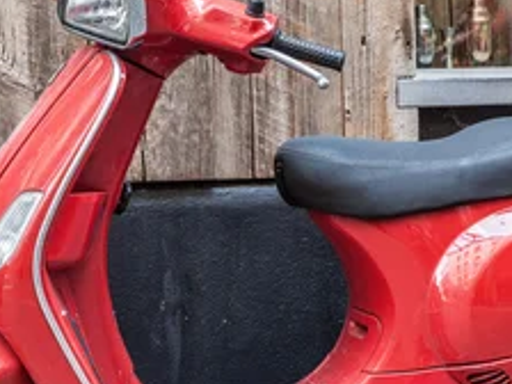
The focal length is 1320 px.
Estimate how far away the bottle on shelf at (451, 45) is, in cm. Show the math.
Endpoints: (452, 26), (449, 68)
Actual size ≈ 14.9 cm
Apparent size = √((452 - 449)² + (68 - 26)²) = 42 px
Distance = focal length × actual size / apparent size = 1320 × 14.9 / 42 = 468.3 cm
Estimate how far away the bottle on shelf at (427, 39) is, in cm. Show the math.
Endpoints: (425, 4), (424, 67)
Actual size ≈ 22.1 cm
Apparent size = √((425 - 424)² + (67 - 4)²) = 63 px
Distance = focal length × actual size / apparent size = 1320 × 22.1 / 63 = 463.0 cm
